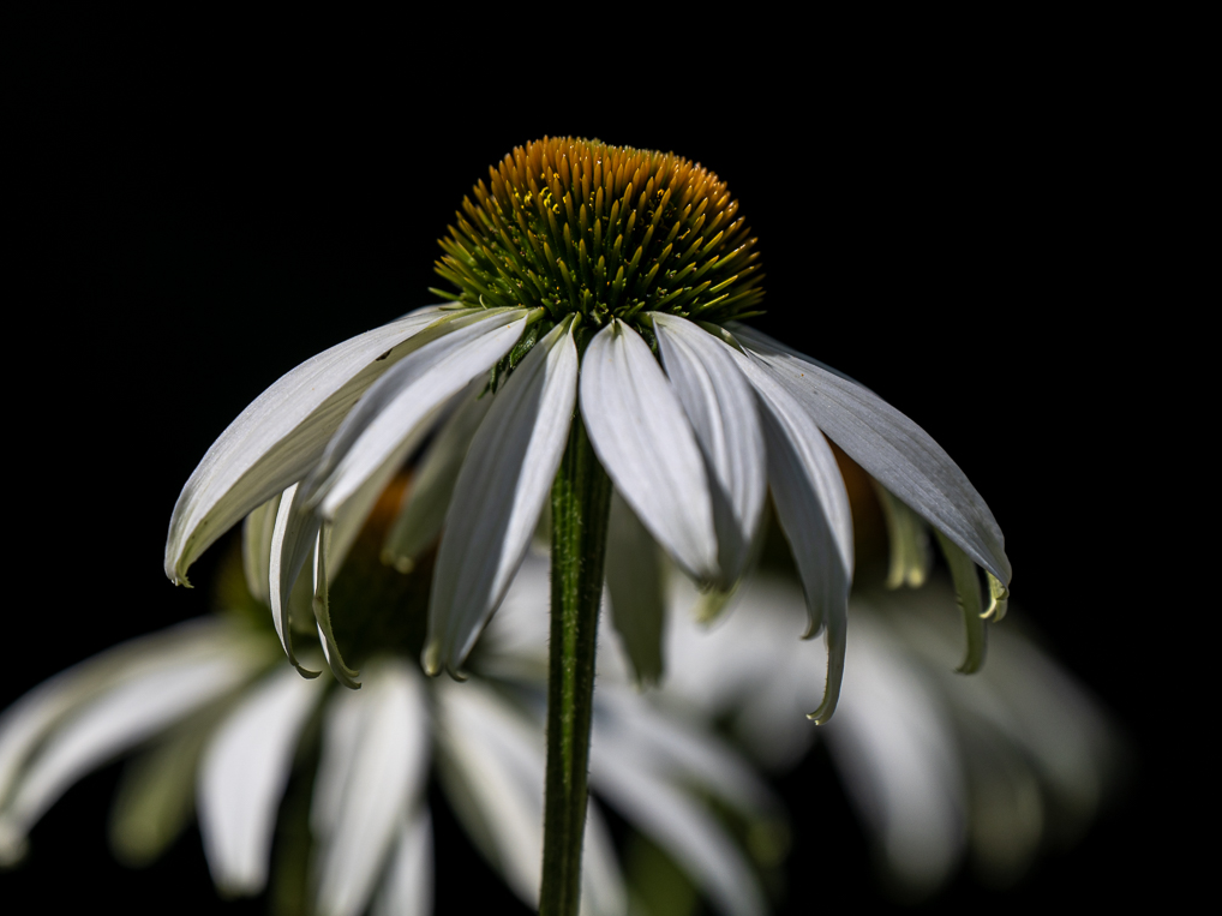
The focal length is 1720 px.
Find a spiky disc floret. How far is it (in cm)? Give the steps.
Pixel: (600, 237)
Edges: (449, 227), (756, 252)
Apparent size = sqrt((756 - 449)^2 + (252 - 227)^2) = 308 px
Physical size ≈ 3.0 cm
Depth = focal length * physical size / apparent size = 1720 * 3.0 / 308 = 16.8 cm
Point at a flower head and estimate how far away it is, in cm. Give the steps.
Pixel: (646, 402)
Edges: (204, 458), (910, 421)
Apparent size = sqrt((910 - 204)^2 + (458 - 421)^2) = 707 px
Physical size ≈ 6.1 cm
Depth = focal length * physical size / apparent size = 1720 * 6.1 / 707 = 14.8 cm
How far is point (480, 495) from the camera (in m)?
0.136
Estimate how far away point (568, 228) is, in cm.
16.3
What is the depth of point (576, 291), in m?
0.161
